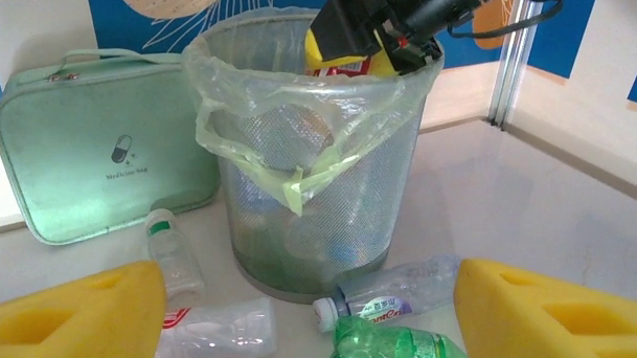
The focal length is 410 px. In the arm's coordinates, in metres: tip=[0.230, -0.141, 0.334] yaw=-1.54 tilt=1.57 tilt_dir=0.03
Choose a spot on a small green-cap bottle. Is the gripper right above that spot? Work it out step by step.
Small green-cap bottle: pixel (172, 249)
Where the gripper would land: below the image
Error right in the image ≈ -0.152 m
Error up in the image ≈ 0.305 m
Image right, in the arm's axes = (cos(yaw), sin(yaw)) = (cos(-1.54), sin(-1.54)) = (0.031, -1.000)
Image up, in the arm's axes = (-sin(yaw), cos(yaw)) = (1.000, 0.031)
Move = error right × image right + error up × image up = -0.152 × (0.031, -1.000) + 0.305 × (1.000, 0.031) = (0.300, 0.161) m
New position = tip + move = (0.230, -0.141) + (0.300, 0.161) = (0.530, 0.020) m
Length of the move = √(0.300² + 0.161²) = 0.340 m
Lined up (within 0.02 m)? 0.340 ≥ 0.02, so no
